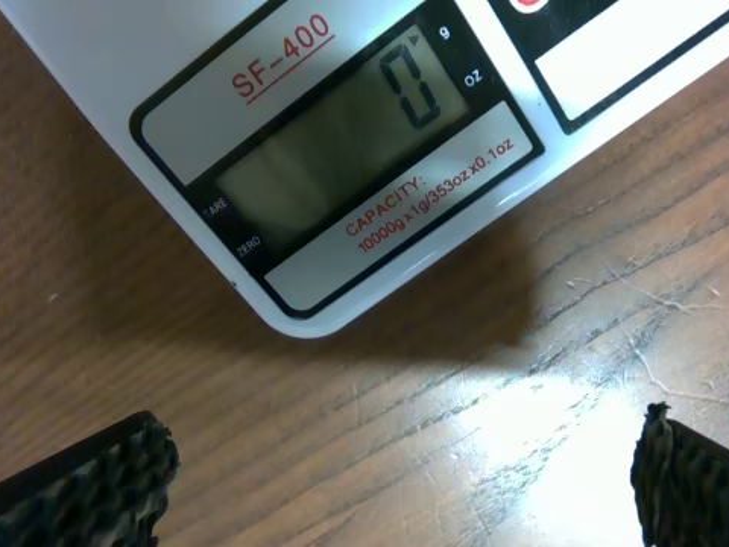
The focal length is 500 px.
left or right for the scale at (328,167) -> I'm going with left.
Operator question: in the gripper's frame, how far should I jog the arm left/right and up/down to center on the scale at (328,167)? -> Go 16mm to the left and 47mm up.
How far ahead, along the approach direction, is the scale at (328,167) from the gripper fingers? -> 32mm or so.
